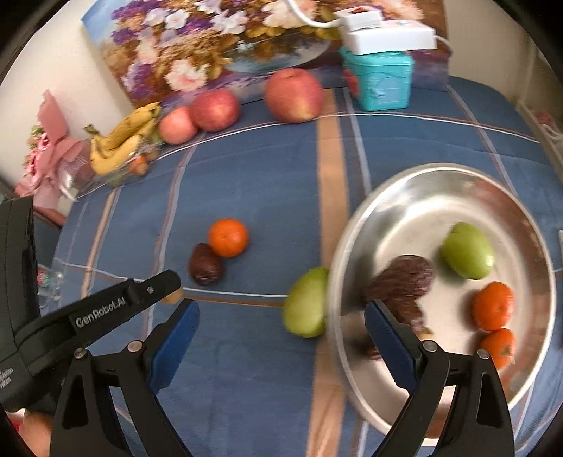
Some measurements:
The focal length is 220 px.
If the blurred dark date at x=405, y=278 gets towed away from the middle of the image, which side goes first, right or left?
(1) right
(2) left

(1)

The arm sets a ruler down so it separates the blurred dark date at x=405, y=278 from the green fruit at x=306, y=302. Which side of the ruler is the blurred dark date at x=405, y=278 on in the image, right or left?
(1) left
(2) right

(2)

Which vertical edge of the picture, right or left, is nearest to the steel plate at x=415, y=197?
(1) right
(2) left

(1)

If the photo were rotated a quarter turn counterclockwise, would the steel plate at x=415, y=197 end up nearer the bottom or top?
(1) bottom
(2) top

(2)

